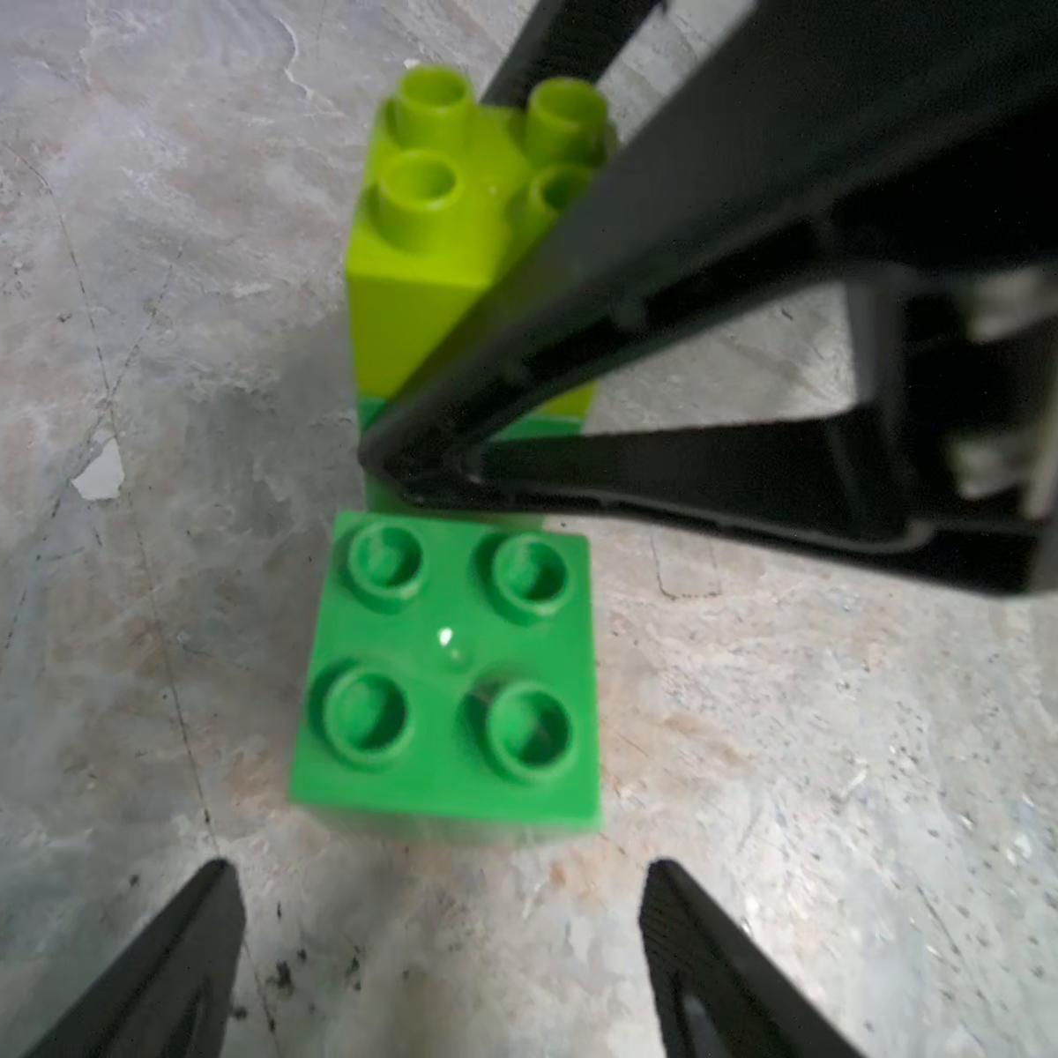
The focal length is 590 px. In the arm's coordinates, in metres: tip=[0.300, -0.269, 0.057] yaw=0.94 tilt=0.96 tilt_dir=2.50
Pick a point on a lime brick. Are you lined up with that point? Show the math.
Lime brick: pixel (421, 274)
Going straight down, the gripper lands at: (436, 877)
Error right in the image ≈ -0.003 m
Error up in the image ≈ 0.051 m
Image right, in the arm's axes = (cos(yaw), sin(yaw)) = (cos(0.94), sin(0.94)) = (0.590, 0.808)
Image up, in the arm's axes = (-sin(yaw), cos(yaw)) = (-0.808, 0.590)
Move = error right × image right + error up × image up = -0.003 × (0.590, 0.808) + 0.051 × (-0.808, 0.590) = (-0.043, 0.028) m
Goal = tip + move = (0.300, -0.269) + (-0.043, 0.028) = (0.257, -0.241) m
Distance to move = √((-0.043)² + 0.028²) = 0.051 m
Lined up (within 0.02 m)? 0.051 ≥ 0.02, so no
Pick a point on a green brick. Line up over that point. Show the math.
Green brick: pixel (446, 687)
Going straight down, the gripper lands at: (436, 877)
Error right in the image ≈ 0.000 m
Error up in the image ≈ 0.015 m
Image right, in the arm's axes = (cos(yaw), sin(yaw)) = (cos(0.94), sin(0.94)) = (0.590, 0.808)
Image up, in the arm's axes = (-sin(yaw), cos(yaw)) = (-0.808, 0.590)
Move = error right × image right + error up × image up = 0.000 × (0.590, 0.808) + 0.015 × (-0.808, 0.590) = (-0.012, 0.009) m
Goal = tip + move = (0.300, -0.269) + (-0.012, 0.009) = (0.288, -0.260) m
Distance to move = √((-0.012)² + 0.009²) = 0.015 m
Already lined up (within 0.02 m)? 0.015 < 0.02, so yes
